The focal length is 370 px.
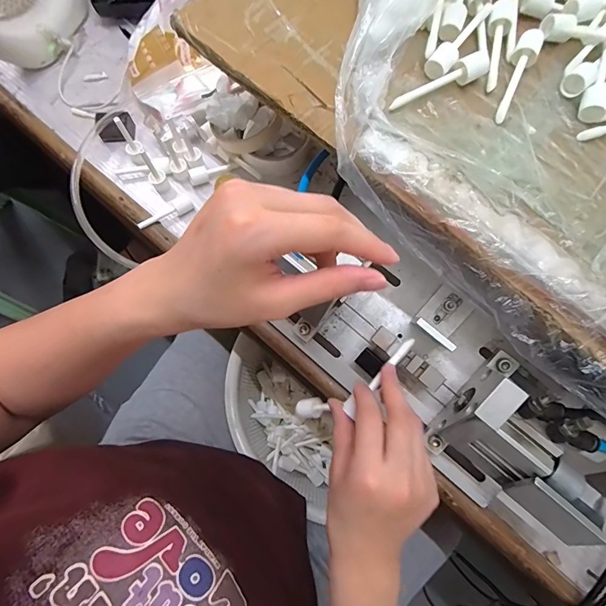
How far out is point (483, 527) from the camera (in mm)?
345

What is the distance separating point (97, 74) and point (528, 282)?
563mm

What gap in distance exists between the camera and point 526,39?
0.300 meters

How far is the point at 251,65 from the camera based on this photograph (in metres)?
0.315

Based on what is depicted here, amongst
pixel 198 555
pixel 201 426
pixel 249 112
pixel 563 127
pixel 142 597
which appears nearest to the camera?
pixel 142 597

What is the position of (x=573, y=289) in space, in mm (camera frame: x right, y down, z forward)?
(173, -8, 240)

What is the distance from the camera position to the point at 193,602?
210 millimetres

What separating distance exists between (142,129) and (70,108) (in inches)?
3.98

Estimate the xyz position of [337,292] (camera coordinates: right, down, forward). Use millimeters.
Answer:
(18, -6, 194)

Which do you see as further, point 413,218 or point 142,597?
point 413,218

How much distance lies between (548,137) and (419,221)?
0.129 meters

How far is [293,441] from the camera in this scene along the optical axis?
589 millimetres

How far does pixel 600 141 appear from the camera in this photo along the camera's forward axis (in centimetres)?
29.3

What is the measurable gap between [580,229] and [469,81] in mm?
144

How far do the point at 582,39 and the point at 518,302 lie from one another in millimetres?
232

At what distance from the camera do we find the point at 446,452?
345 mm

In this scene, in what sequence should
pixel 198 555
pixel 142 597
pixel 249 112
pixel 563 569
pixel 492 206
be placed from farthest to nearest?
1. pixel 249 112
2. pixel 563 569
3. pixel 492 206
4. pixel 198 555
5. pixel 142 597

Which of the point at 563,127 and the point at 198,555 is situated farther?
the point at 563,127

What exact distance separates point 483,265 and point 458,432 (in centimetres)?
13.5

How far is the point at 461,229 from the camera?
253 mm

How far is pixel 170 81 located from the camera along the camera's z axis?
459 millimetres

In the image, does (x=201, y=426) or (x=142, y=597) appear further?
(x=201, y=426)

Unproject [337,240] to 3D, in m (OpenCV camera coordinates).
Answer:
(0.017, -0.030, 0.181)
